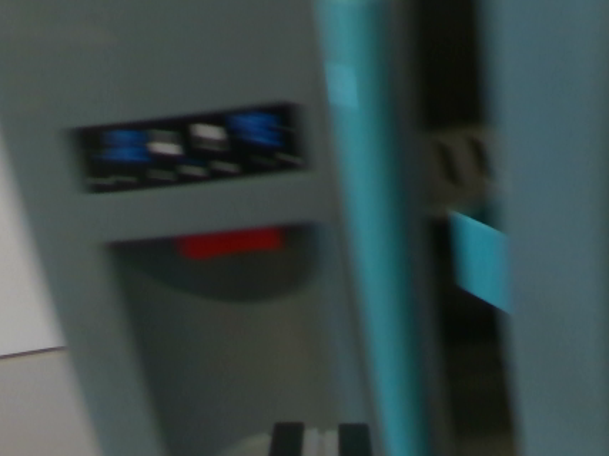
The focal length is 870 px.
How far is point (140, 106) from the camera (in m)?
0.329
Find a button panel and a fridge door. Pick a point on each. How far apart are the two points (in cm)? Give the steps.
Button panel: pixel (191, 148), depth: about 33.6 cm
Fridge door: pixel (559, 163), depth: about 27.0 cm
Difference in the image plane: about 12.4 cm
Depth difference = 33.6 - 27.0 = 6.6 cm
Distance = sqrt(difference in the image plane^2 + depth difference^2) = sqrt(12.4^2 + 6.6^2) = 14.0 cm
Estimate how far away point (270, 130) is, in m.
0.333
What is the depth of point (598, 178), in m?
0.263
